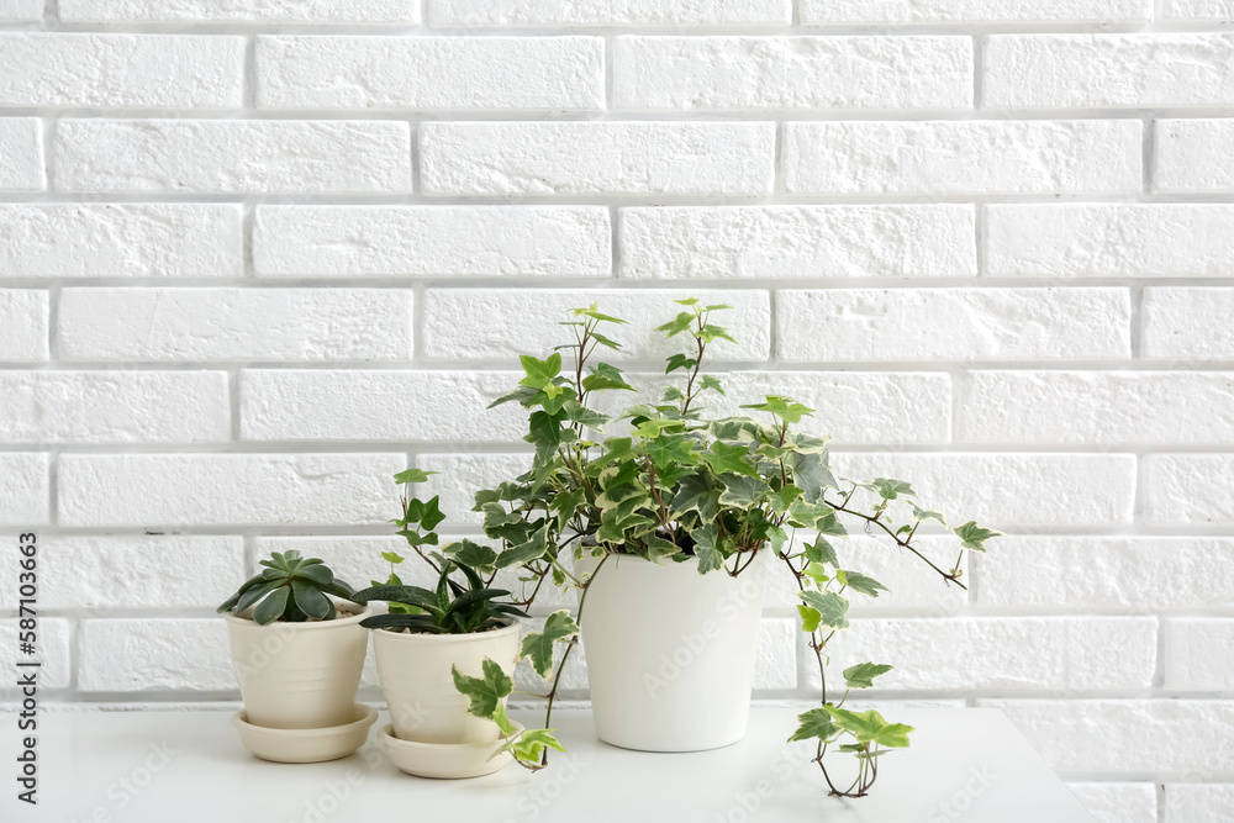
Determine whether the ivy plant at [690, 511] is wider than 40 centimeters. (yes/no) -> no
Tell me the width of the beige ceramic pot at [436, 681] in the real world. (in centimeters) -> 7.9 centimeters
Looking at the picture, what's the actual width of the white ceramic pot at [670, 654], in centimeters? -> 10.9 centimeters
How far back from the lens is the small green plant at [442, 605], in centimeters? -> 70.6 centimeters
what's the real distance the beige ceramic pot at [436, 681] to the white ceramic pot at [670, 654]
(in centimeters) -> 13.3 centimeters
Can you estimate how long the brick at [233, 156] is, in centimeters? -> 23.5 centimeters
